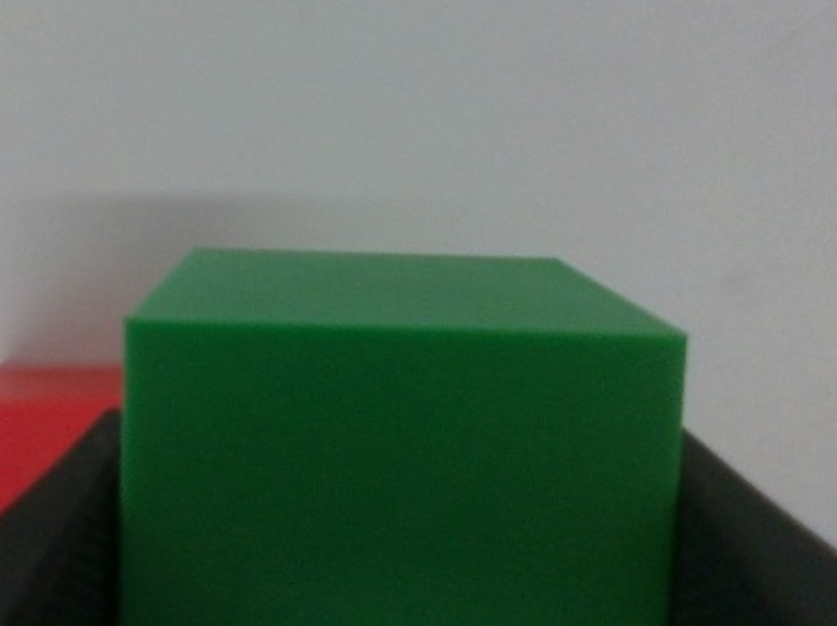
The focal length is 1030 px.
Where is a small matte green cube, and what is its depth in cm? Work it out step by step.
Location: (403, 410)
Opposite edges: (124, 437), (680, 437)
Apparent size = 680 - 124 = 556 px
True size ≈ 5.2 cm
Depth = focal length × true size / apparent size = 1030 × 5.2 / 556 = 9.6 cm
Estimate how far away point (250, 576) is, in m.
0.093
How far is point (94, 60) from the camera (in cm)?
27.0
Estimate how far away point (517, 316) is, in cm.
10.1
